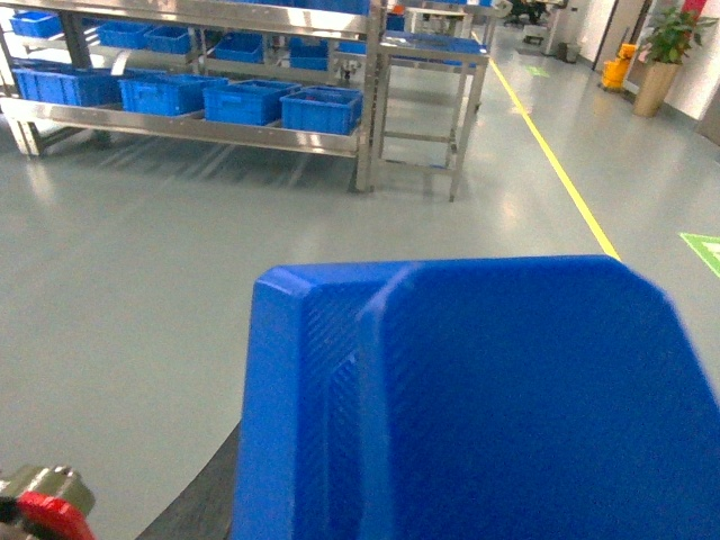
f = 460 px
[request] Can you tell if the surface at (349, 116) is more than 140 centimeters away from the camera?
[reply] Yep.
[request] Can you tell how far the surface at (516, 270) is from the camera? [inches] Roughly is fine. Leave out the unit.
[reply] 3
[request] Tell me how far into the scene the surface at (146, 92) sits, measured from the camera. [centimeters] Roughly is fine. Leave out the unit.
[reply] 229
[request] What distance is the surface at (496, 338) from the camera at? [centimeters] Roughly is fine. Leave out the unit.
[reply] 6
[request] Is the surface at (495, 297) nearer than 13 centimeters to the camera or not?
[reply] Yep.
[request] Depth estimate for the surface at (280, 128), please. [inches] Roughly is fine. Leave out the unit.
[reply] 89
